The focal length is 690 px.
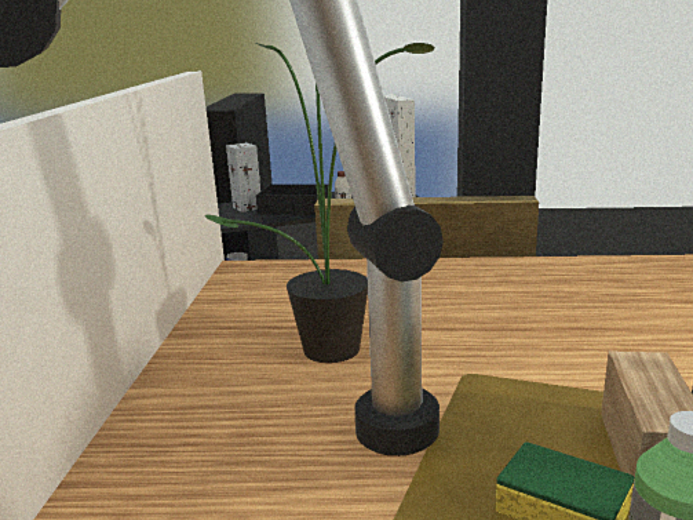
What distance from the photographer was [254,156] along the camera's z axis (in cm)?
213.9

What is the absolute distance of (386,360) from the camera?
1.975ft

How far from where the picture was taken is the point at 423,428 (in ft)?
2.00

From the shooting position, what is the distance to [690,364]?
749mm

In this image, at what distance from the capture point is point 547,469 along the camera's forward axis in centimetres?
53.3

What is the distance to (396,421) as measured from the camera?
0.61 metres

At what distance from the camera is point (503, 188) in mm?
2556
